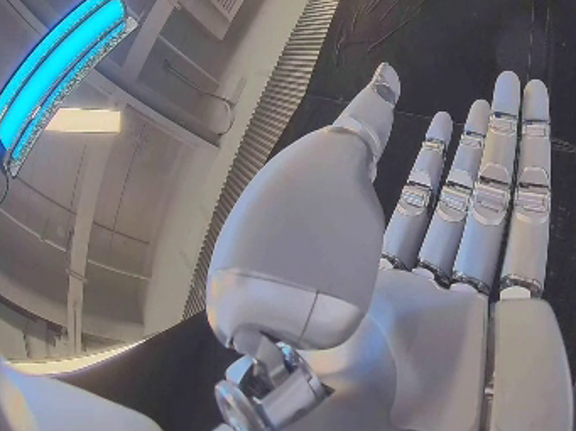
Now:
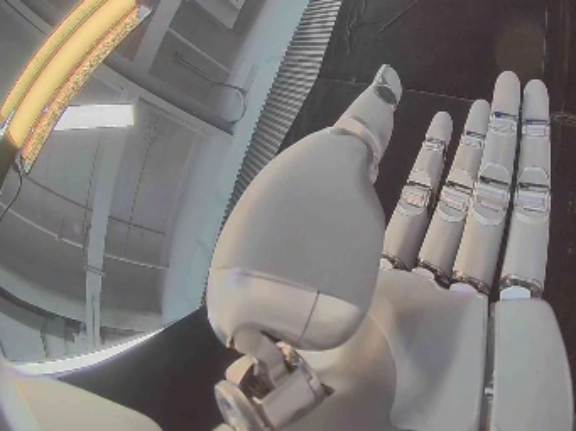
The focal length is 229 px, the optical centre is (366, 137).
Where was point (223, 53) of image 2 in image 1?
[213, 64]
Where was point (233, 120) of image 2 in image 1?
[220, 133]
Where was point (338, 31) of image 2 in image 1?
[327, 49]
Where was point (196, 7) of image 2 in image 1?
[188, 16]
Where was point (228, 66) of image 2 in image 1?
[217, 77]
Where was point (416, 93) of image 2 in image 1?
[401, 114]
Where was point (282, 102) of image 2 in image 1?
[270, 117]
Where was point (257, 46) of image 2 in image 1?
[247, 59]
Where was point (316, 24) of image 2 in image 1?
[306, 40]
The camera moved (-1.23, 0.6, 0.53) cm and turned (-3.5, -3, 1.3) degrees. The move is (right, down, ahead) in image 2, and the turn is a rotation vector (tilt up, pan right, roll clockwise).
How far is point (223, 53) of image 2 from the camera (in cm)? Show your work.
Same point in image 1: (213, 64)
Lens distortion: too large to triangulate
Estimated depth ≈ 210.6 cm
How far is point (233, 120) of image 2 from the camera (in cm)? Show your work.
Same point in image 1: (220, 133)
Lens distortion: too large to triangulate
Estimated depth ≈ 208.9 cm
